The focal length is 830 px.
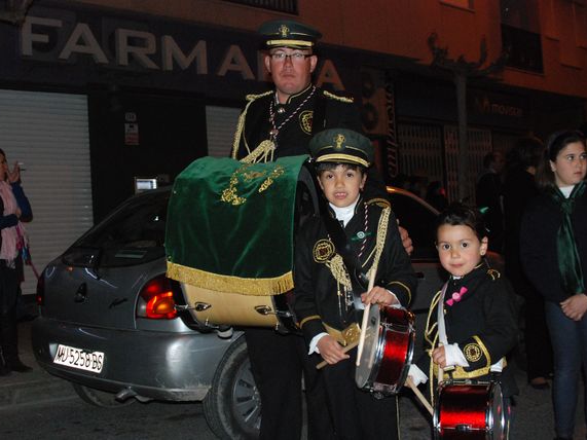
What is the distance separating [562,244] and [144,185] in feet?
30.2

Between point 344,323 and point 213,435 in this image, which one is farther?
point 213,435

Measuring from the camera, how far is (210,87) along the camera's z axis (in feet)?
45.1

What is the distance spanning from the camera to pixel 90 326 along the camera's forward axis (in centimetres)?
540

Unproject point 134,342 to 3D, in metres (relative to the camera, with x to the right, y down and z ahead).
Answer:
(-0.98, 0.75, 5.09)

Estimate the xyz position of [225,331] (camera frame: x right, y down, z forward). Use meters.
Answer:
(-0.31, 0.51, 3.80)

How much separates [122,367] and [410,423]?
81.4 inches

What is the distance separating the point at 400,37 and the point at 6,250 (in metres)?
11.3

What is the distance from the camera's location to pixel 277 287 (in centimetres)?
335

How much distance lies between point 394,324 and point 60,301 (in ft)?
10.5

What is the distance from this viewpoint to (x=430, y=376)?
3.63m

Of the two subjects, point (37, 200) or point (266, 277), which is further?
point (37, 200)

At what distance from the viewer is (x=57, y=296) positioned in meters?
5.70

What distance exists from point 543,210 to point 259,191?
2081mm

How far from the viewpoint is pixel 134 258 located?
5.32 m

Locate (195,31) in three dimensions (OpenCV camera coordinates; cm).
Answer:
(-158, -306, 1349)

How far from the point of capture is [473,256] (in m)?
3.66

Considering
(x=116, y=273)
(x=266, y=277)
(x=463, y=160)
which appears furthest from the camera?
(x=463, y=160)

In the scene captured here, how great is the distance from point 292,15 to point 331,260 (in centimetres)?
1199

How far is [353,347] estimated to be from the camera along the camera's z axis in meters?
3.33

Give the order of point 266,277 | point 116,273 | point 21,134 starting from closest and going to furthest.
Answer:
1. point 266,277
2. point 116,273
3. point 21,134

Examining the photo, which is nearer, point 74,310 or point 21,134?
point 74,310

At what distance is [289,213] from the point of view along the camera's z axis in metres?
3.34
